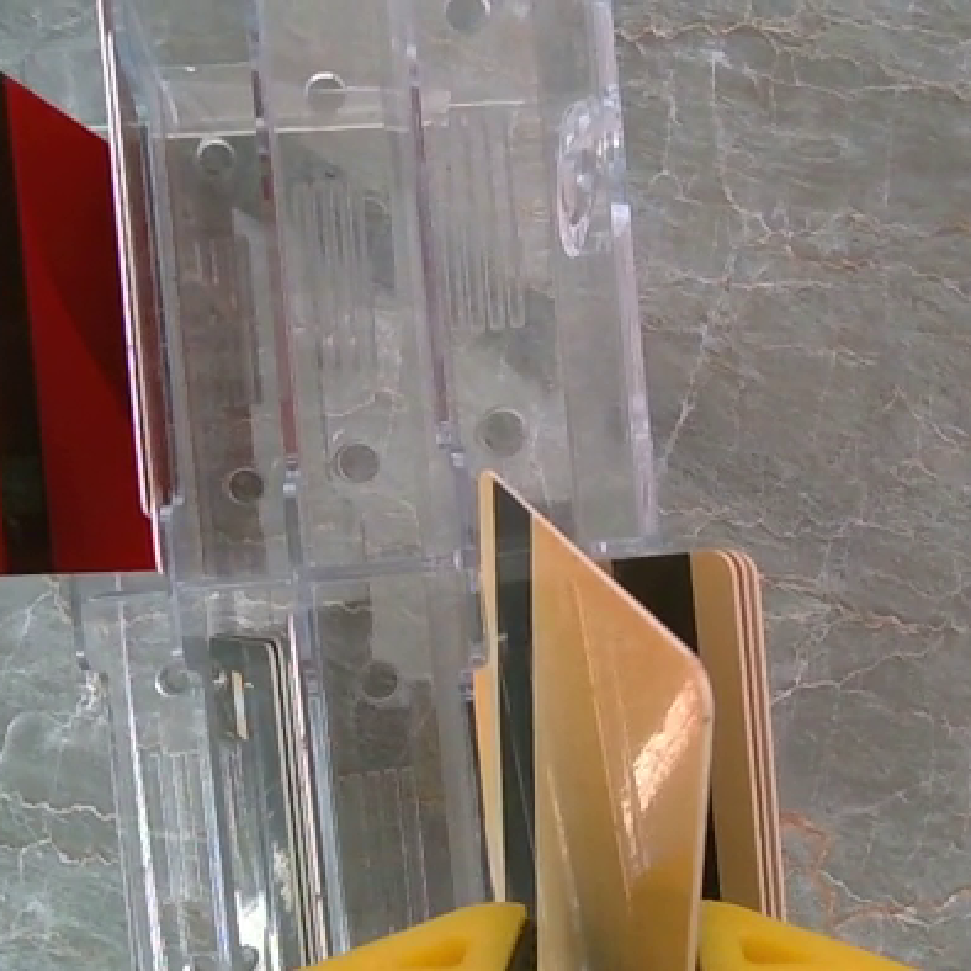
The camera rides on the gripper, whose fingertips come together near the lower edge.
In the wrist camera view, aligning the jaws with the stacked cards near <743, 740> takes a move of 1.6 cm to the right and 0.8 cm up.
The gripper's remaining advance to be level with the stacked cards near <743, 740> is 2.3 cm.
